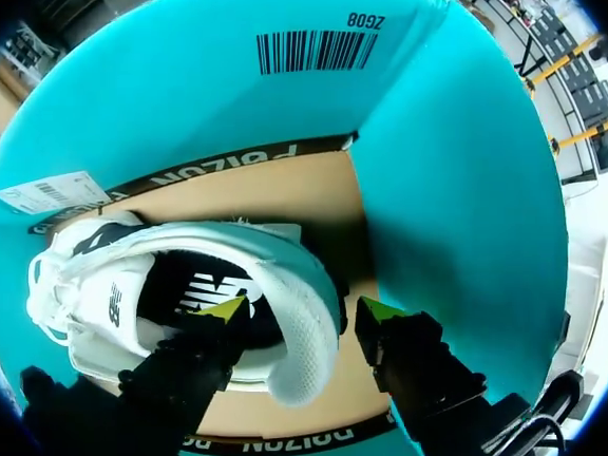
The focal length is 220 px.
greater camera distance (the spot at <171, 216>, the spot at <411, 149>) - The spot at <171, 216>.
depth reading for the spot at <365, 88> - 8.7 centimeters.
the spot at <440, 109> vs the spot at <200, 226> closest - The spot at <440, 109>.
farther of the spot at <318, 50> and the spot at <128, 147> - The spot at <128, 147>.
